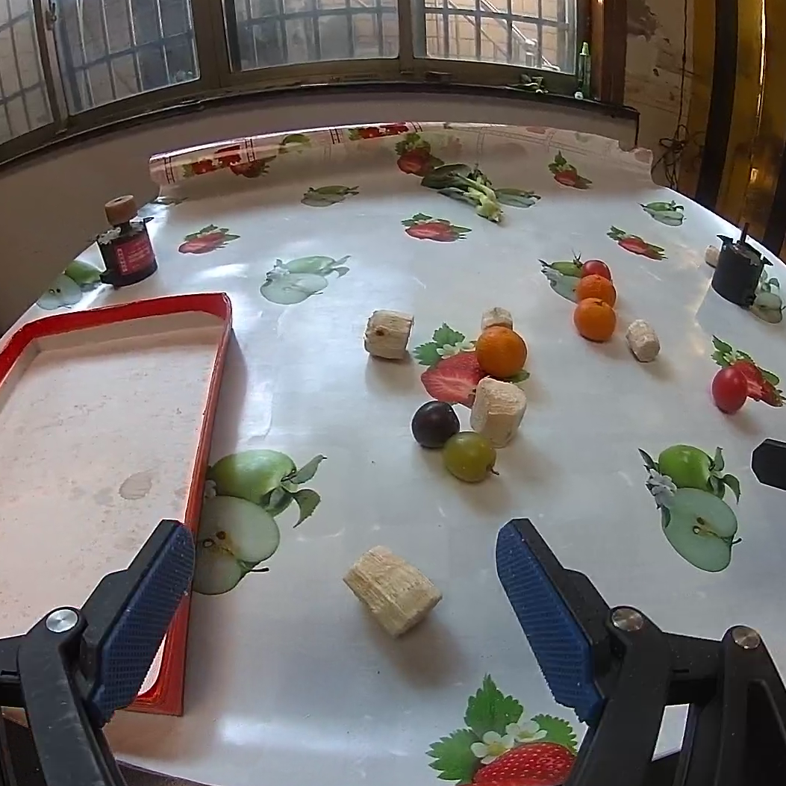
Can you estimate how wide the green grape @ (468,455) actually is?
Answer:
Approx. 0.028m.
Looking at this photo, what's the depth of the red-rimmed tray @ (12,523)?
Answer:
Approx. 0.217m.
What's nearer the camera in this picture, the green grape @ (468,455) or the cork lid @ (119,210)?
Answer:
The green grape.
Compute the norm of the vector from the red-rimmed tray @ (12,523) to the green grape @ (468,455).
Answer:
Approx. 0.266m.
